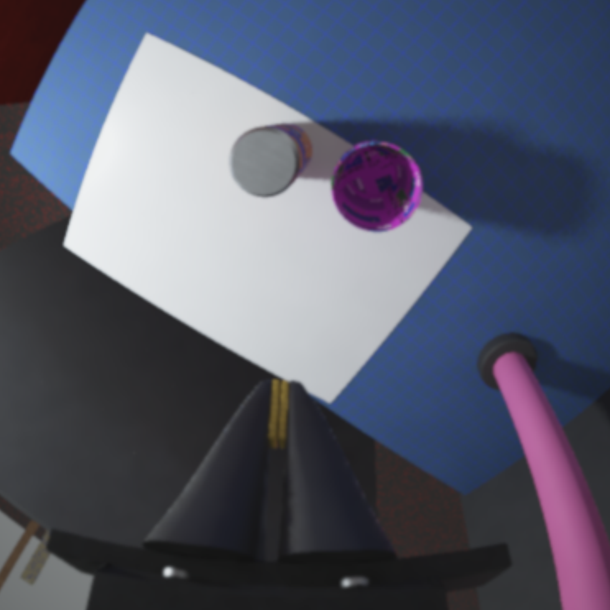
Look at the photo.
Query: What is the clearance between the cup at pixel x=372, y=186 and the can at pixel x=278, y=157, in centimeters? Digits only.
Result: 2.9
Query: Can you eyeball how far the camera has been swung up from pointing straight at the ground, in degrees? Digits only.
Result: 28
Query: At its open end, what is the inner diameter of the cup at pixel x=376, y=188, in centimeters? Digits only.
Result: 8.2
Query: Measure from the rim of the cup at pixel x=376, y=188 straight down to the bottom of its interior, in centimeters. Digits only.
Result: 10.0
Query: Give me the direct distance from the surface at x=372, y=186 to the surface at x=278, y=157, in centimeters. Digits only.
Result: 15.4
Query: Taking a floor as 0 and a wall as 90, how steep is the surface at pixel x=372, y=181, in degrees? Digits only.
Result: 0
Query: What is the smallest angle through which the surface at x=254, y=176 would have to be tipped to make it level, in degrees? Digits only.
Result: 0
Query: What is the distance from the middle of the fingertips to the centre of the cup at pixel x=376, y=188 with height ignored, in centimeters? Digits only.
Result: 4.2
